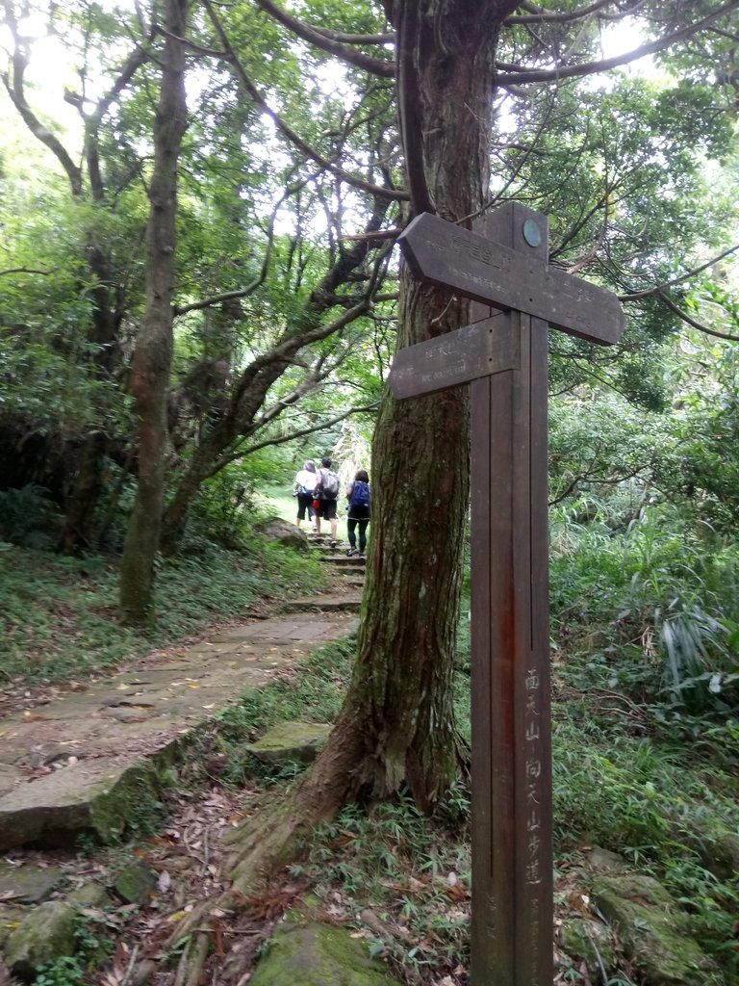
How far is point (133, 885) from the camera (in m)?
3.223
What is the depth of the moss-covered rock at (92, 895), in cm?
303.9
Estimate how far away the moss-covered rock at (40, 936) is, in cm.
270.7
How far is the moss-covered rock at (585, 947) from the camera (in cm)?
292.6
